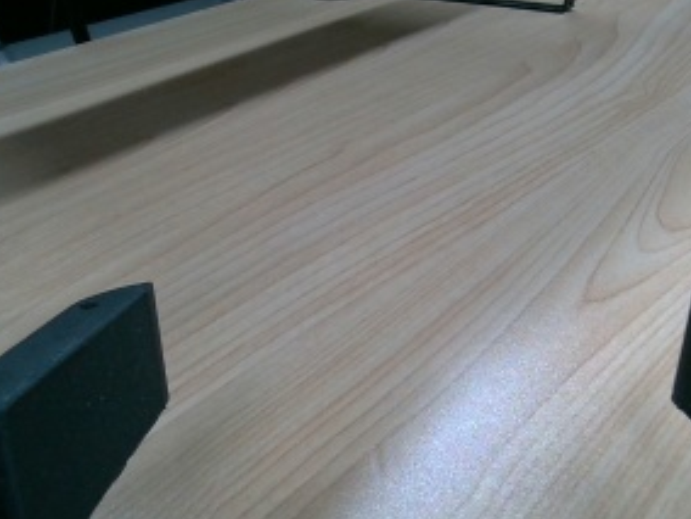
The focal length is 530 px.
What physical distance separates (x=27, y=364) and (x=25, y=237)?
0.264m

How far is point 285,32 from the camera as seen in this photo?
0.566 metres

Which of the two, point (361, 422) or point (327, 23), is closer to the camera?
point (361, 422)

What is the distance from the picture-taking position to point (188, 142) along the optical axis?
36.9 centimetres

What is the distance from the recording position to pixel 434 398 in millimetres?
178

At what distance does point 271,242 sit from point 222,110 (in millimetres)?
188

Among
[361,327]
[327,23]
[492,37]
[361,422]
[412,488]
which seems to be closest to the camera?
[412,488]

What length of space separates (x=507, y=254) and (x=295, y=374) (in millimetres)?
109

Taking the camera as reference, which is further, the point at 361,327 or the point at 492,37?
the point at 492,37

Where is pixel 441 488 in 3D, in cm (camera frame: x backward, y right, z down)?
(-15.2, 2.8, 6.7)

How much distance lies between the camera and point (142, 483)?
165 mm

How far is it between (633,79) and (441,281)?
26.6 cm

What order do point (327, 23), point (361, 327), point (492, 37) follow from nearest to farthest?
point (361, 327), point (492, 37), point (327, 23)

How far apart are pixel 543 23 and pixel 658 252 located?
361 mm

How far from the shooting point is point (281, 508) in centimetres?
15.3

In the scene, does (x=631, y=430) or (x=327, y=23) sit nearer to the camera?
(x=631, y=430)

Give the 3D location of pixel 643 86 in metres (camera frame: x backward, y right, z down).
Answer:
(-0.364, 0.210, -0.122)

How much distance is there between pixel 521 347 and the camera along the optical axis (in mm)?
191

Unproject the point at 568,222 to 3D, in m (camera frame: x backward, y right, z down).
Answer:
(-0.247, 0.106, -0.017)

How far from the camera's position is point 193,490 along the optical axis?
0.161 m

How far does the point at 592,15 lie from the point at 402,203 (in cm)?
37.2

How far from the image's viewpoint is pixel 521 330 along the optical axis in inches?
7.79

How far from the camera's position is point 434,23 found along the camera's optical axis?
1.777ft
